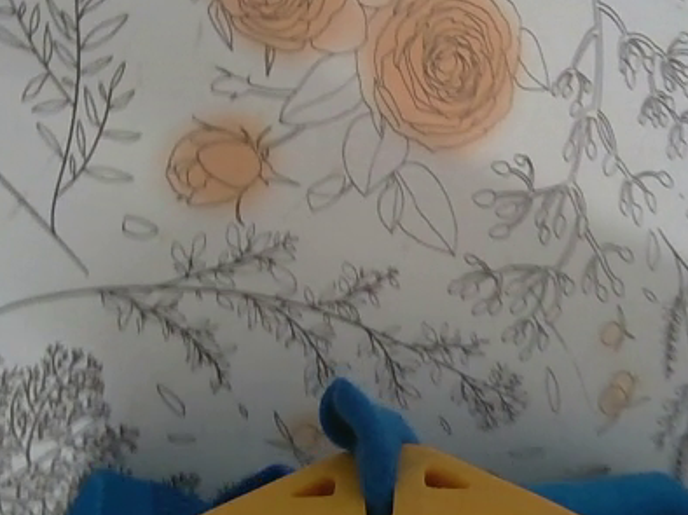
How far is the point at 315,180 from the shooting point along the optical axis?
15.2 cm

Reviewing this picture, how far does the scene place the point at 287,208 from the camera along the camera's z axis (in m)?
0.151

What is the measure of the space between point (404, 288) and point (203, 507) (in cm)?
6.8

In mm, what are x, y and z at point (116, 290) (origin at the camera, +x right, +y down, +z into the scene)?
(-47, 7, 143)

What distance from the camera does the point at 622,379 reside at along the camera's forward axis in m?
0.195

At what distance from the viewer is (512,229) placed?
0.171m

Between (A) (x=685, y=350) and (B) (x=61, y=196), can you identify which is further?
(A) (x=685, y=350)

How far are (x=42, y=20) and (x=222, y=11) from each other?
34 mm

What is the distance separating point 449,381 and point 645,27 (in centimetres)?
10.3

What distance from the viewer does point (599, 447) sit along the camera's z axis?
19.8 centimetres

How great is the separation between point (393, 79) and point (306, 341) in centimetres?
6.3

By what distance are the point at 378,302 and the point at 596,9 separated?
0.090 m

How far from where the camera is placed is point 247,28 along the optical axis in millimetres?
139

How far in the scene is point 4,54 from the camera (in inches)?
4.98

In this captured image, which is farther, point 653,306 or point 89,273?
point 653,306

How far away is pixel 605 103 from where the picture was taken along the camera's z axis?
0.172 metres

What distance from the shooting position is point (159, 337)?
148 millimetres

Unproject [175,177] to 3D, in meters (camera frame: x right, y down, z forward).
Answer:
(-0.034, -0.017, 0.142)

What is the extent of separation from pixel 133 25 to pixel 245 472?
10.1 centimetres

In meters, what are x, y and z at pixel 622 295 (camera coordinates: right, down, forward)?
(0.077, 0.011, 0.188)

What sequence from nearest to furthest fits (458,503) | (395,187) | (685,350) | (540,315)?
(458,503) → (395,187) → (540,315) → (685,350)

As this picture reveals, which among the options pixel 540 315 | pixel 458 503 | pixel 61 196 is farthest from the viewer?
pixel 540 315

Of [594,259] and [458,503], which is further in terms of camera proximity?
[594,259]
